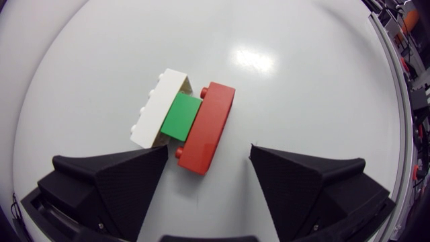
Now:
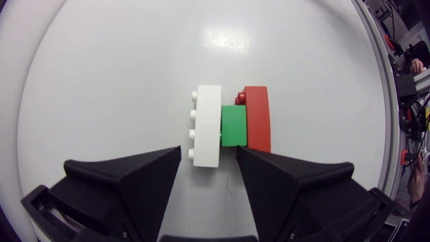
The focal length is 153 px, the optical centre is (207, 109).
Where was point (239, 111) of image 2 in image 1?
moved
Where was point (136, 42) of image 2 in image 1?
[184, 13]
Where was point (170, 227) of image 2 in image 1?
[172, 199]
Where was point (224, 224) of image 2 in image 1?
[241, 204]
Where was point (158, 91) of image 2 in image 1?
[199, 50]
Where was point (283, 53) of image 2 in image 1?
[312, 46]
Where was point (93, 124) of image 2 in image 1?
[121, 71]
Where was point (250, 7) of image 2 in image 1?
[286, 8]
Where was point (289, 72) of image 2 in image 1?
[318, 61]
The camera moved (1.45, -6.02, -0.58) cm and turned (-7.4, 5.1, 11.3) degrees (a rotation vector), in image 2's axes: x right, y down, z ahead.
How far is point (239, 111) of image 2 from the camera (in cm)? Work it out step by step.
Same point in image 1: it moved, so can't triangulate
Depth by eye ≈ 11.5 cm
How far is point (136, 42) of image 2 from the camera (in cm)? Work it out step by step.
Same point in image 1: (184, 13)
Lens distortion: too large to triangulate
Depth by eye ≈ 16.7 cm
